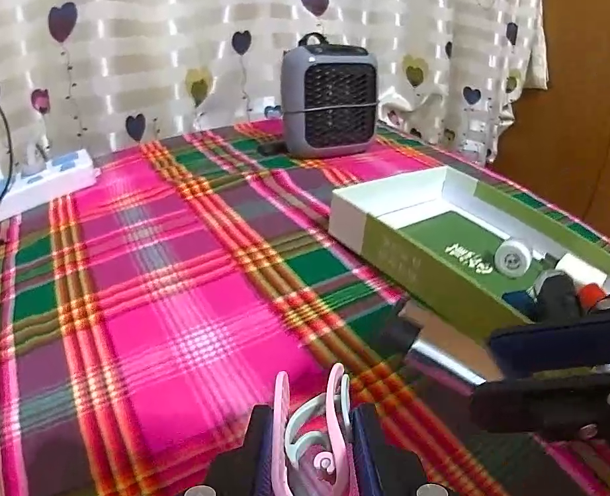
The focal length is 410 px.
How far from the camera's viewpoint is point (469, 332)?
22.5 cm

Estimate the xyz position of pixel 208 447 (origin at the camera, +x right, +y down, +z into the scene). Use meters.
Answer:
(-0.044, 0.089, 0.164)

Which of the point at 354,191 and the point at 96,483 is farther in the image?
the point at 354,191

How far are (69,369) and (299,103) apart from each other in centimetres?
34.1

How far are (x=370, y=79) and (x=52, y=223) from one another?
0.370 metres

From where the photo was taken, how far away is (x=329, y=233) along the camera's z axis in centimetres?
32.4

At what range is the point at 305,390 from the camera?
0.195 m

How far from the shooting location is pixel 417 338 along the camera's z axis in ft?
0.409

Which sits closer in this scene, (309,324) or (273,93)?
(309,324)

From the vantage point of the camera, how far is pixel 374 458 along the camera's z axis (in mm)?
85

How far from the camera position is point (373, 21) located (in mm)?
773

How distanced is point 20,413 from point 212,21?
0.652 meters

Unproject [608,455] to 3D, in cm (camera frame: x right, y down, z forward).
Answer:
(16.5, 10.4, 15.3)

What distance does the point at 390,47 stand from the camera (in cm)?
82.9

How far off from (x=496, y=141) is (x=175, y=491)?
1.145 m

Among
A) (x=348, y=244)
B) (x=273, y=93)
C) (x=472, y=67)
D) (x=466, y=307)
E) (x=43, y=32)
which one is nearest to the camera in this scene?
(x=466, y=307)

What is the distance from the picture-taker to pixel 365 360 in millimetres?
213
